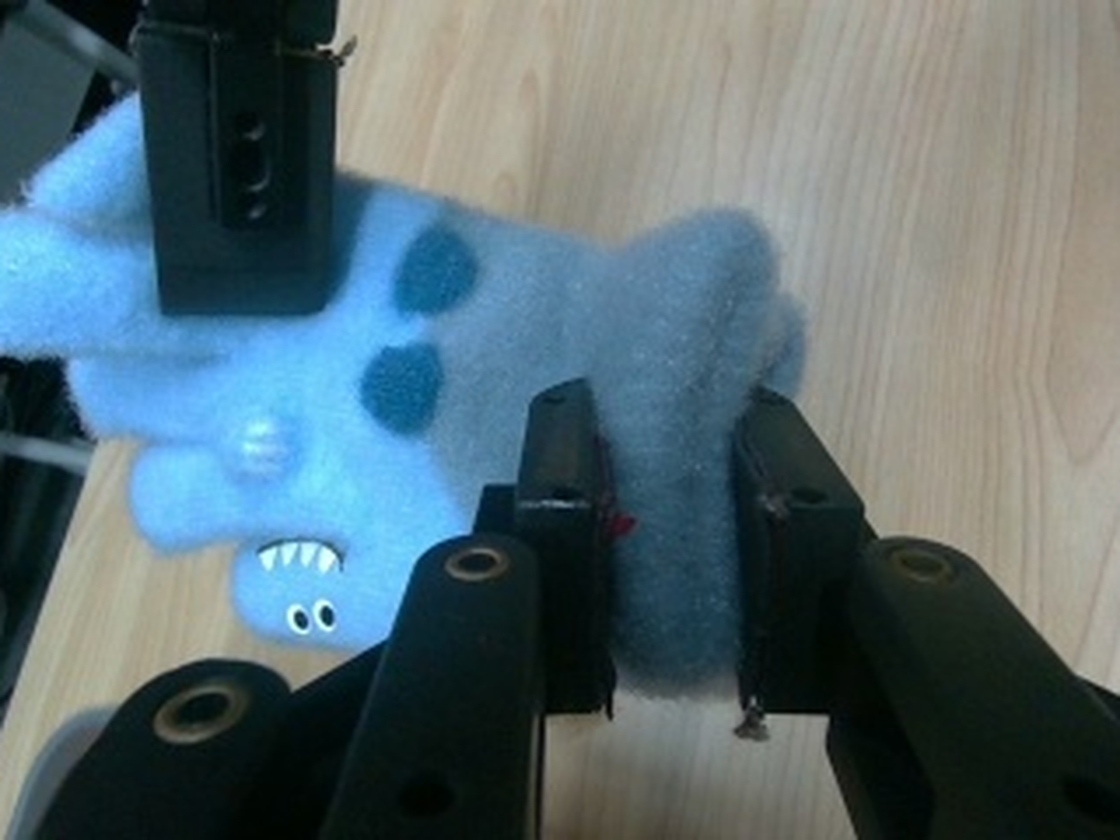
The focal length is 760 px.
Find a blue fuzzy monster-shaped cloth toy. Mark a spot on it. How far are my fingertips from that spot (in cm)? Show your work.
Where the fingertips would meet: at (649, 471), depth ≈ 11.4 cm
Blue fuzzy monster-shaped cloth toy: at (330, 421), depth ≈ 10.5 cm
Forward = object depth − fingertip depth = 10.5 − 11.4 = -0.9 cm
Right of the fingertips ≈ -4.5 cm
Down from the fingertips ≈ -0.7 cm
Straight-line distance = √(forward² + right² + down²) = √((-0.9)² + (-4.5)² + (-0.7)²) = 4.6 cm
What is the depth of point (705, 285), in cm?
9.1
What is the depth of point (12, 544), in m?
1.44
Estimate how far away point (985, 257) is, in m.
0.23
